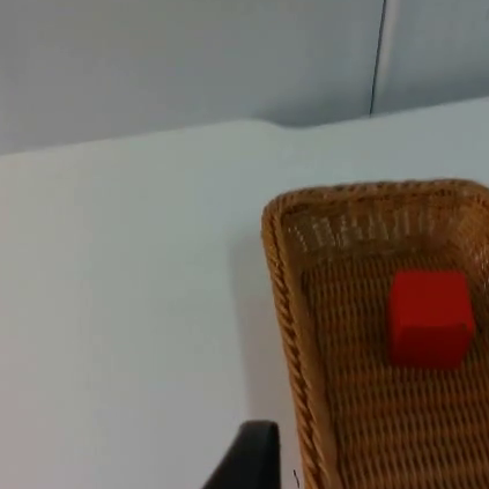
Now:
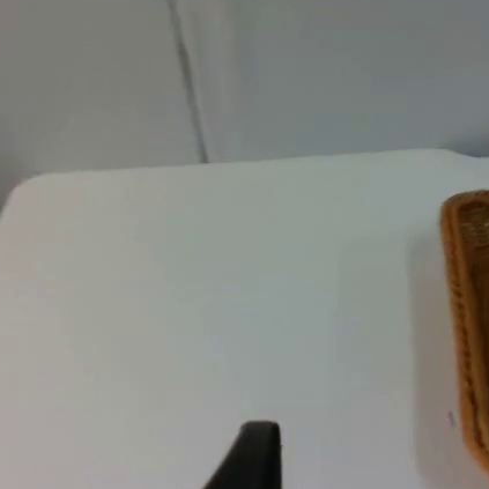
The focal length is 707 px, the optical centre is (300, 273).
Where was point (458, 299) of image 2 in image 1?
[292, 342]
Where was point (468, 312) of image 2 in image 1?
[303, 359]
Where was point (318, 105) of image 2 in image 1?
[100, 80]
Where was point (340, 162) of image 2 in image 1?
[138, 144]
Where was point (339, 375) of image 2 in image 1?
[159, 440]
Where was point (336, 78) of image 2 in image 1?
[118, 46]
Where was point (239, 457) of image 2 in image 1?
on the gripper
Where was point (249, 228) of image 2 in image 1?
[29, 246]
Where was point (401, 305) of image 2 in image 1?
[226, 333]
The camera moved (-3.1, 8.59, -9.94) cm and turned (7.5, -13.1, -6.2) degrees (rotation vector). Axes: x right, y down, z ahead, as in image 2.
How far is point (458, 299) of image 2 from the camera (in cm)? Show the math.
Same point in image 1: (292, 342)
Lens distortion: small
Corrected for the turn = (292, 342) rotated by (-7.5, 13.1, 6.2) degrees = (445, 448)
Parallax in y = 448 - 299 = 149 px
Pixels from centre = 448 - 273 = 175 px
Depth = (focal length * move down - pixels from centre * move ahead) / parallax = (707 * 8.59 - 175 * (-9.94)) / 149 = (6073.13 - (-1739.5)) / 149 = 7812.63 / 149 = 52.4 cm
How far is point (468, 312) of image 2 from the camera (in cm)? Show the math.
Same point in image 1: (303, 359)
Lens distortion: small
Corrected for the turn = (303, 359) rotated by (-7.5, 13.1, 6.2) degrees = (455, 468)
Parallax in y = 468 - 312 = 156 px
Pixels from centre = 468 - 273 = 195 px
Depth = (focal length * move down - pixels from centre * move ahead) / parallax = (707 * 8.59 - 195 * (-9.94)) / 156 = (6073.13 - (-1938.3)) / 156 = 8011.43 / 156 = 51.4 cm
